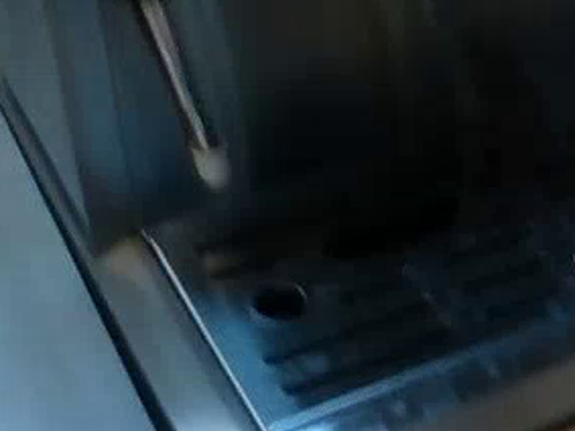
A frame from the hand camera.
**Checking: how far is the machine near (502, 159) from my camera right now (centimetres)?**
49.0 cm

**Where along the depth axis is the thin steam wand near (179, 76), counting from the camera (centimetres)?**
43.0 cm

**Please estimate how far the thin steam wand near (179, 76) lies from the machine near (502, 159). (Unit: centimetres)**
13.8 cm

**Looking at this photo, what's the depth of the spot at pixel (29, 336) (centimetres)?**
43.1 cm

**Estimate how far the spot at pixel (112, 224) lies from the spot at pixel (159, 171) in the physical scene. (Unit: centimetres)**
2.6 cm

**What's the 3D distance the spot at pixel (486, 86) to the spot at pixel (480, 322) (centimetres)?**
11.7 cm

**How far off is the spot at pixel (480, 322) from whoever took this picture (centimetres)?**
42.5 cm

